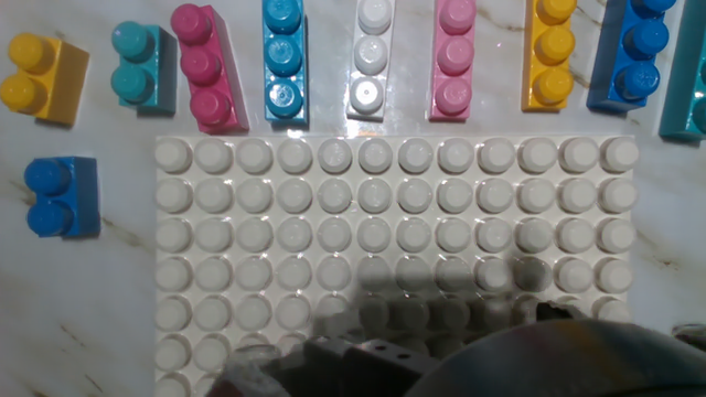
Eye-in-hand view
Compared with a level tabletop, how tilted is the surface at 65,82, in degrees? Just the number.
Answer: 83
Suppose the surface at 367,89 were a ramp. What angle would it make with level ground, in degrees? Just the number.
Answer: 6
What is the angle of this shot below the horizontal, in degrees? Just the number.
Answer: 89
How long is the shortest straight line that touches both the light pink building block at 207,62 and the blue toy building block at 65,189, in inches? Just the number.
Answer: 3.9
